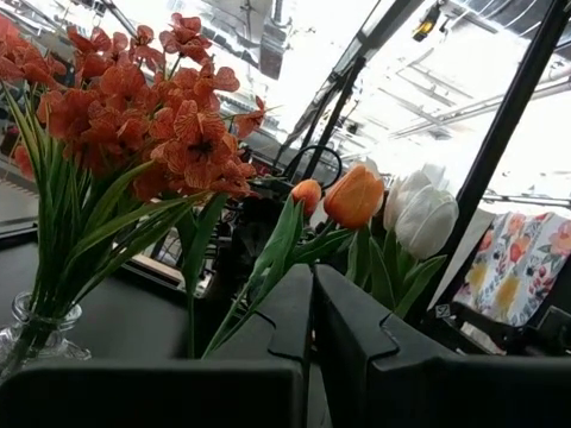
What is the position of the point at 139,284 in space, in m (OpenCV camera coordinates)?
(-0.279, 0.135, 0.728)

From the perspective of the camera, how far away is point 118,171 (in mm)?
241

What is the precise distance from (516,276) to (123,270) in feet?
10.22

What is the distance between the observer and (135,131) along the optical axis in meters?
0.23

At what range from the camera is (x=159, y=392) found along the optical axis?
0.03 m

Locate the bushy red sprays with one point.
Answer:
(145, 107)

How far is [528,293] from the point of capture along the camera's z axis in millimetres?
2761

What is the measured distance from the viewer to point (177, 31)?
0.25 m

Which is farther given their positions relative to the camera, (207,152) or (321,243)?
(321,243)

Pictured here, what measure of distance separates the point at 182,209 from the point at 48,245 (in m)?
0.11

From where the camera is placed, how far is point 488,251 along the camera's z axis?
3.62 meters

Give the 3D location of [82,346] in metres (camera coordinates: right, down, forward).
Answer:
(-0.250, 0.163, 0.466)

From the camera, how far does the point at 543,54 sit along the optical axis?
70.6 centimetres

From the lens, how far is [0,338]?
267mm

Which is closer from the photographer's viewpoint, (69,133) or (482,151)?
(69,133)

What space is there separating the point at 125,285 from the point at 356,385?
70.5 centimetres

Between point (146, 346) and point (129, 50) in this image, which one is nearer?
point (129, 50)
